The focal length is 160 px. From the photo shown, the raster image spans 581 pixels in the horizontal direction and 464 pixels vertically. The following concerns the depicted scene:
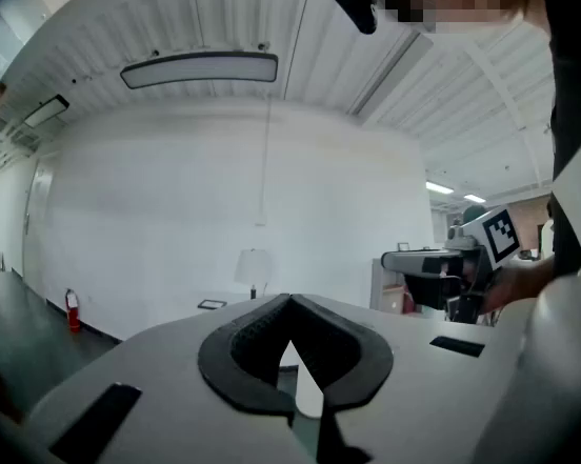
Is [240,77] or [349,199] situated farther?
[349,199]

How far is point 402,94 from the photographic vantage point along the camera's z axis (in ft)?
3.679

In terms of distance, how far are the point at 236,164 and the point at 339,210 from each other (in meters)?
0.987

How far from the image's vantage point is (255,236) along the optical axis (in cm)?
122.8

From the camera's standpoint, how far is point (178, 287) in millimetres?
1082

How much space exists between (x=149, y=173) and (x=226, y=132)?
803 mm

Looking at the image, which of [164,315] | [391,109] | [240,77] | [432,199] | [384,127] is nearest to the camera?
[240,77]

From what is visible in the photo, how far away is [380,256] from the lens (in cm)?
143.0

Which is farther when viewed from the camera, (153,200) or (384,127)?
(384,127)

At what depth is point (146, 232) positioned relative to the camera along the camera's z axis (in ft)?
3.460

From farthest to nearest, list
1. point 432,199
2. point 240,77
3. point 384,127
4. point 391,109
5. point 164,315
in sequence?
1. point 432,199
2. point 384,127
3. point 391,109
4. point 164,315
5. point 240,77

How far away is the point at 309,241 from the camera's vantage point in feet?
4.291

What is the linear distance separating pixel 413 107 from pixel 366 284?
206.2 cm

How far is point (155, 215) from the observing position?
1.076 meters

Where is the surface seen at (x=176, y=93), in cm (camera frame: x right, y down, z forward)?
(-120.3, -144.1, 108.0)

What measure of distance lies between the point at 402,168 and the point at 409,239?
836 mm

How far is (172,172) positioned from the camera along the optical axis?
1.120 metres

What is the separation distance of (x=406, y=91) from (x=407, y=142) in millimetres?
768

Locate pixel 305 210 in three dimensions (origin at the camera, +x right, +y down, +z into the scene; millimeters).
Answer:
(129, -176, 1320)

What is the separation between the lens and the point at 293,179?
1.319 metres

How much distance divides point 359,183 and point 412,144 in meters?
1.257

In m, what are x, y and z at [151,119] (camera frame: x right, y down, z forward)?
(-1.454, -1.144, 1.078)

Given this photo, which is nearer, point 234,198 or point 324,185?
point 234,198
